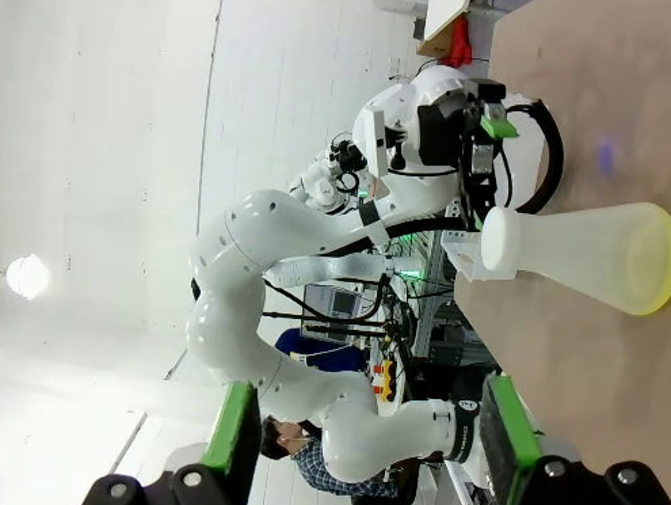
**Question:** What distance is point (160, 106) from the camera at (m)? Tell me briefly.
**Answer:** The depth is 3.88 meters.

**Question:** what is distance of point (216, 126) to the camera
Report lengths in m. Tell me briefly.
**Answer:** Roughly 3.97 meters from the viewpoint.

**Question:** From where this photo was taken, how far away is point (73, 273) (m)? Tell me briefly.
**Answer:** That's 4.19 meters.

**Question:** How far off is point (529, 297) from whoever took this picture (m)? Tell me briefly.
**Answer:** The depth is 0.66 meters.

